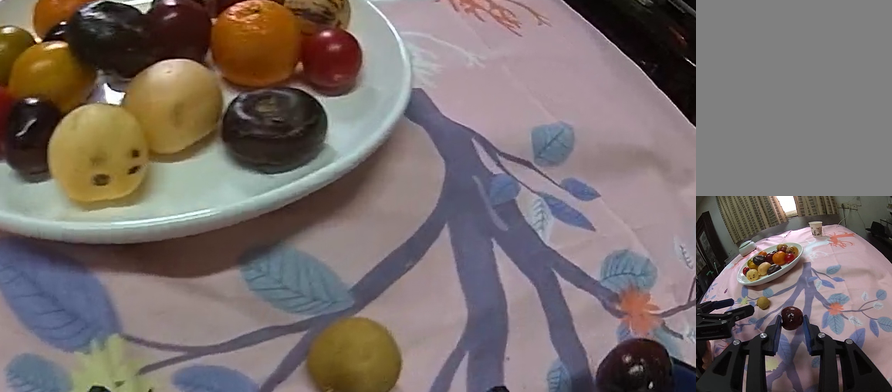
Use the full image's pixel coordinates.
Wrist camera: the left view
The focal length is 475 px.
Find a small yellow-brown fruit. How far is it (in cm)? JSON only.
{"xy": [352, 361], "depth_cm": 13.7}
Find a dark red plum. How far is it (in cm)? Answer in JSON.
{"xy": [634, 371], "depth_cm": 11.9}
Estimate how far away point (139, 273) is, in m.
0.167
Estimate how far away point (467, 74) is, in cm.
26.9
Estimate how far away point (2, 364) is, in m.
0.140
